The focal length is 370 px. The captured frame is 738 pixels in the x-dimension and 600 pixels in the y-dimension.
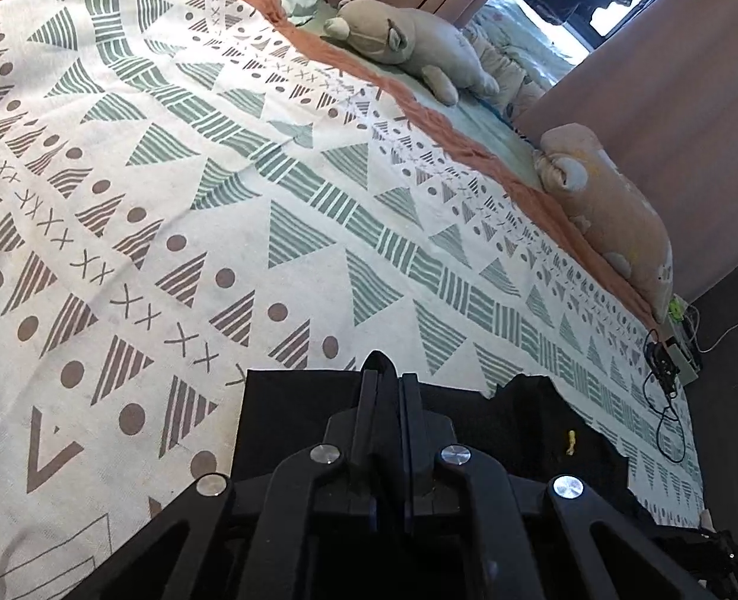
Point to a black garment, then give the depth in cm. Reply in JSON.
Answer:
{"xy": [294, 411], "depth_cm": 19.0}

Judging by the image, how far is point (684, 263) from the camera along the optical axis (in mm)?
1297

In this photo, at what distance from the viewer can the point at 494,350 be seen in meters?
0.357

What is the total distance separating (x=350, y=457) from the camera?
80mm

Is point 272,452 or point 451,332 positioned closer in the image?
point 272,452

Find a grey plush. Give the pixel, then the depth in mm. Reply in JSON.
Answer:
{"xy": [413, 43], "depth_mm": 766}

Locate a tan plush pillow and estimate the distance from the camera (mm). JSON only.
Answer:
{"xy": [608, 209], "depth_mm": 798}

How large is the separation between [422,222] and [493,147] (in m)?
0.587

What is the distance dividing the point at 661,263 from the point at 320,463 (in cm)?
116.3

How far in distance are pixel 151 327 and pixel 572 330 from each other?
0.537 meters

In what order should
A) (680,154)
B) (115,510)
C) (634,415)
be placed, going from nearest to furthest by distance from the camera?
(115,510)
(634,415)
(680,154)

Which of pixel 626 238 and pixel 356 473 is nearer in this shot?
pixel 356 473

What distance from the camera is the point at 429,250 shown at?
39.8 centimetres

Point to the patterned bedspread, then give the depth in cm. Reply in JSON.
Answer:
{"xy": [211, 186], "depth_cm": 27.9}

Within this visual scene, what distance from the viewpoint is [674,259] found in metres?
1.305

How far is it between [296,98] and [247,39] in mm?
195

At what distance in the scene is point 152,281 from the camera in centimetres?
20.6

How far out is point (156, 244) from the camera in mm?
220

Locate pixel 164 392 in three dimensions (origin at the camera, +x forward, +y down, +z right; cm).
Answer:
(17.1, 5.0, -10.9)

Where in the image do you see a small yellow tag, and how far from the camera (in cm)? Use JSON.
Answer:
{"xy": [571, 441], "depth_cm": 31.0}

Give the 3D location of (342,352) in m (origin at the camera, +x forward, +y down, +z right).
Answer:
(0.260, 0.038, -0.019)

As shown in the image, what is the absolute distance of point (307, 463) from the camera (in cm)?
7.7
